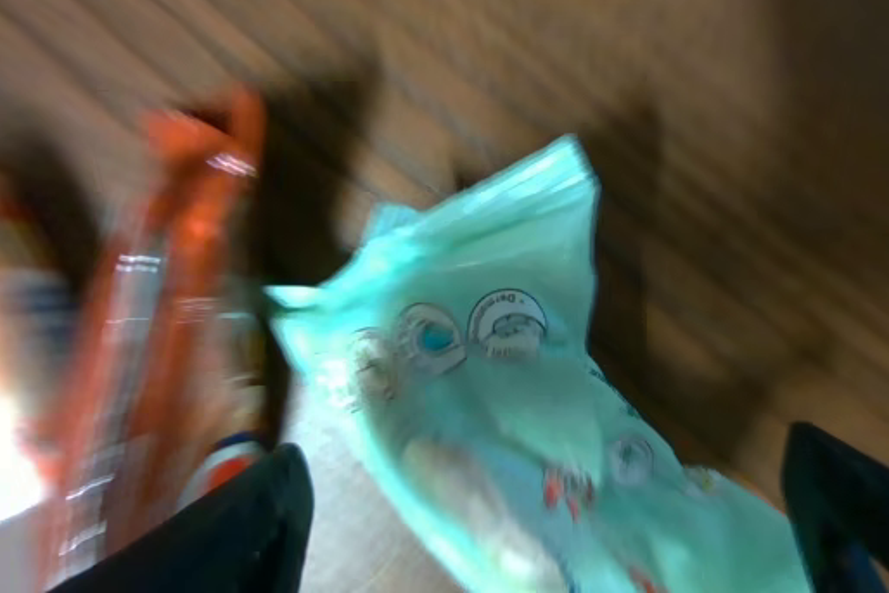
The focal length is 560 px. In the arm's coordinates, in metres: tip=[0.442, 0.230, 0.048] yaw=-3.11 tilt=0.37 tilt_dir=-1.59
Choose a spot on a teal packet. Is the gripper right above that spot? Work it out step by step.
Teal packet: at (500, 401)
Where the gripper would land: (528, 452)
Error right in the image ≈ -0.006 m
Error up in the image ≈ 0.008 m
Image right, in the arm's axes = (cos(yaw), sin(yaw)) = (cos(-3.11), sin(-3.11)) = (-1.000, -0.032)
Image up, in the arm's axes = (-sin(yaw), cos(yaw)) = (0.032, -1.000)
Move = error right × image right + error up × image up = -0.006 × (-1.000, -0.032) + 0.008 × (0.032, -1.000) = (0.006, -0.008) m
New position = tip + move = (0.442, 0.230) + (0.006, -0.008) = (0.448, 0.222) m
Distance to move = √(0.006² + (-0.008)²) = 0.010 m
Lined up (within 0.02 m)? 0.010 < 0.02, so yes
